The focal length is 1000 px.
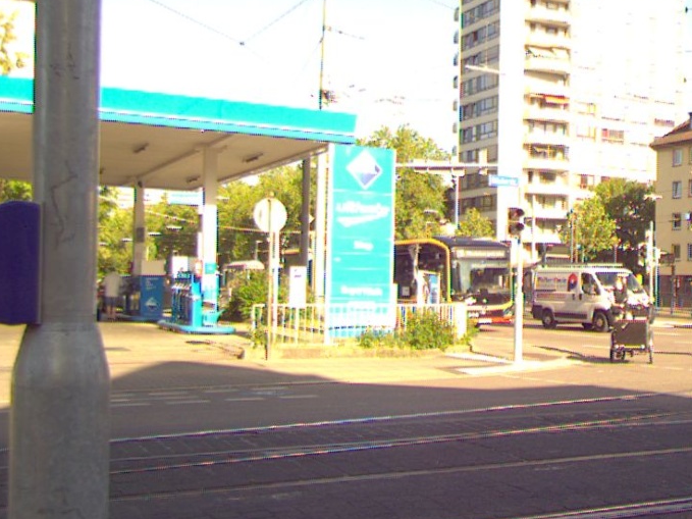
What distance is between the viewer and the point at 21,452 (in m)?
8.16

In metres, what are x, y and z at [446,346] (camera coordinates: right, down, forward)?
(2.03, 1.66, 19.80)

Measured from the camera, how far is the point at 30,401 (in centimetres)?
1197

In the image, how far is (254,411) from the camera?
409 inches

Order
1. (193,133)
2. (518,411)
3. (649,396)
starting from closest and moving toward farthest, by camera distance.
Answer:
(518,411) → (649,396) → (193,133)

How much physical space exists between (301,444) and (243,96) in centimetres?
1614

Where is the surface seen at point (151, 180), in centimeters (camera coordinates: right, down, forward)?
(-697, -274, 3851)

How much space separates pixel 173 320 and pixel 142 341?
5490 mm

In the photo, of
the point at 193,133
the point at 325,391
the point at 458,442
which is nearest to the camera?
the point at 458,442

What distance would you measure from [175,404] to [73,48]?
9811mm

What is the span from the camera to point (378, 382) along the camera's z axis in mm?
13876

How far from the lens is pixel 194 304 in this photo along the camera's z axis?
86.0ft

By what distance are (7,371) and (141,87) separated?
904 centimetres

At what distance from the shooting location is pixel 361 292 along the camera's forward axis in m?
20.1

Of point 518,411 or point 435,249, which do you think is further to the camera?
point 435,249

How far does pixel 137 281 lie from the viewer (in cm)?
3273

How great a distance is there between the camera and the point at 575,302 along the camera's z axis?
34155mm

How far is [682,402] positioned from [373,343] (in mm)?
8843

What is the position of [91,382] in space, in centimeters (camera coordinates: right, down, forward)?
(-347, 166, 1462)

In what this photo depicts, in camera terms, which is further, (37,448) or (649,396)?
(649,396)

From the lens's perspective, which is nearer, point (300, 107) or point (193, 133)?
point (300, 107)

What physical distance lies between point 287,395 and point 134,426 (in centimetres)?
306

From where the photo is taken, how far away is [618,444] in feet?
26.5
